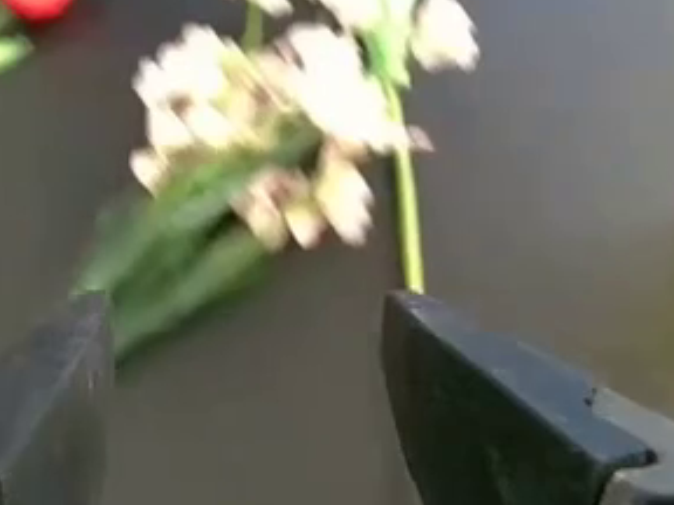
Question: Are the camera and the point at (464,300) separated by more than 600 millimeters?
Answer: no

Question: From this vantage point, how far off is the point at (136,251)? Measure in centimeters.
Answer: 24.5

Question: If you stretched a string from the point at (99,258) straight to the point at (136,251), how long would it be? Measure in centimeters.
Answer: 1.4

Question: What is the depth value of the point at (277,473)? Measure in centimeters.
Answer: 23.1

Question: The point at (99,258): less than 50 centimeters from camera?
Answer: yes

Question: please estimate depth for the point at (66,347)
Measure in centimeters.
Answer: 8.0

